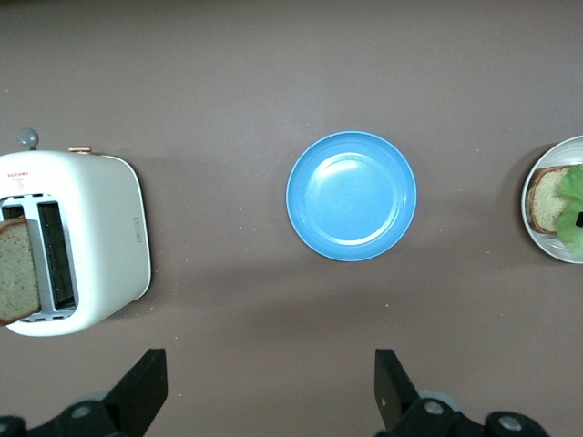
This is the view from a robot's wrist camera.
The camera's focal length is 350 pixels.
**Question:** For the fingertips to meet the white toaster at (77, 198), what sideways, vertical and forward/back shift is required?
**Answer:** Left 0.242 metres, up 0.069 metres, forward 0.249 metres

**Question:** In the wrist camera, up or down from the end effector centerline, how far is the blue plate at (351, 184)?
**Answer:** Up 0.087 metres

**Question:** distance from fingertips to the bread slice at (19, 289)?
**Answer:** About 0.371 metres

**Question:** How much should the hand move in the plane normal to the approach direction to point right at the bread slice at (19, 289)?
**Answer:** Left 0.295 metres, down 0.031 metres

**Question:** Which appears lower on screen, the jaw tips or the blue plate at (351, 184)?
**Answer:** The jaw tips

